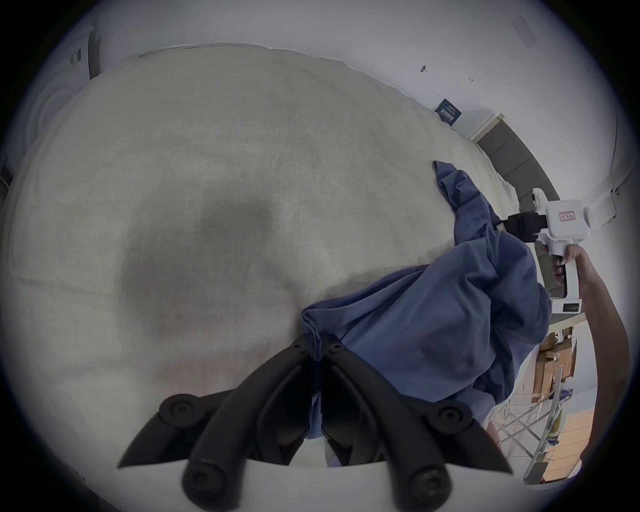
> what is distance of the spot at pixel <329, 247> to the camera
14.0 centimeters.
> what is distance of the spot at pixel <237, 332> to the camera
9.9 centimeters.
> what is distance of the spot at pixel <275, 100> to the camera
19.2 centimeters.
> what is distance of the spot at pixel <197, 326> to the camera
9.1 centimeters.
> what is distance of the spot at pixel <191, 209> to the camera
11.2 centimeters.
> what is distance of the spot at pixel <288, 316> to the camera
11.3 centimeters.
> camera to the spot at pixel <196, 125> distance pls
13.6 centimeters.
